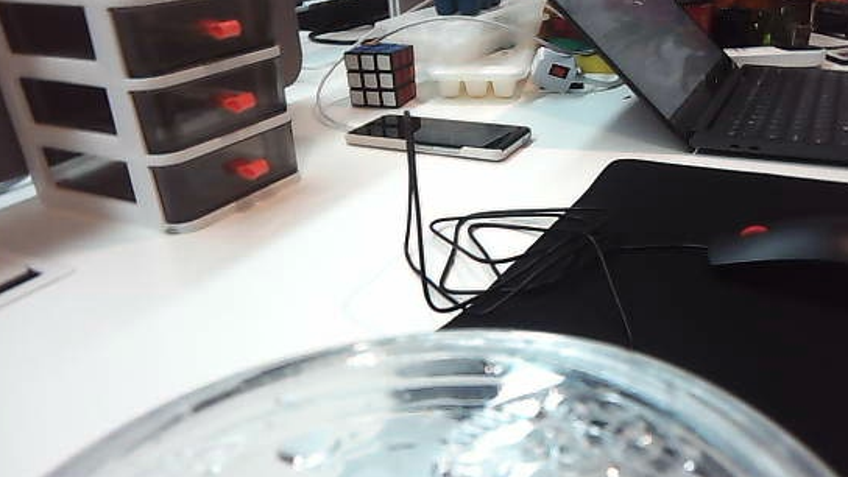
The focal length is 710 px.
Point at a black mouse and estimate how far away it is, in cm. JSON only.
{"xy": [837, 257], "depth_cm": 37.2}
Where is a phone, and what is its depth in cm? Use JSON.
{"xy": [477, 141], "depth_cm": 63.8}
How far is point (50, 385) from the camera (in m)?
0.34
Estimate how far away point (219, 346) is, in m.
0.37
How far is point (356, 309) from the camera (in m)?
0.40
